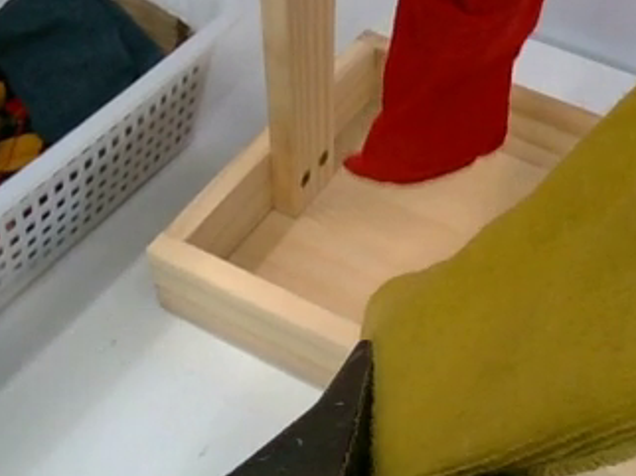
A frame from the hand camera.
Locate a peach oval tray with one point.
I can't spot any peach oval tray.

Give the pixel coordinates of the white lattice basket.
x=8, y=236

